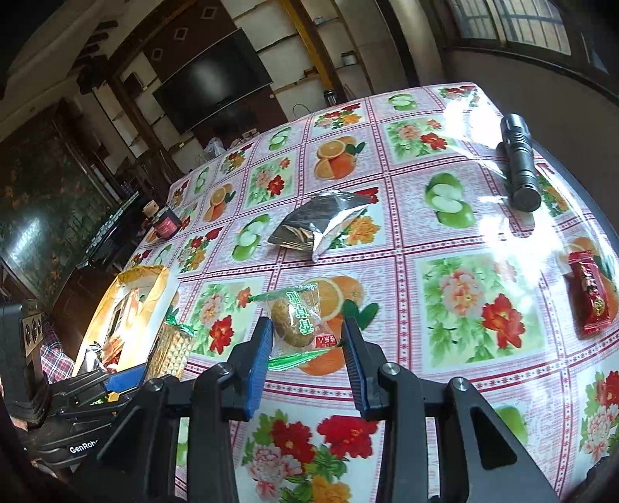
From the lens, the surface at (342, 413) is about 5.2 inches away.
From the lens, the surface at (339, 233) is about 9.4 inches away.
From the lens, the surface at (414, 123) is about 11.1 inches away.
From the lens, the surface at (422, 215) is about 8.4 inches away.
From the lens, the surface at (251, 459) is about 4.9 inches away.
From the lens, the surface at (139, 157) is about 47.3 inches away.
The distance from the camera to the surface at (239, 194) is 15.9 inches.
Going straight from the surface at (339, 233) to the surface at (139, 157) covers 65.1 inches.
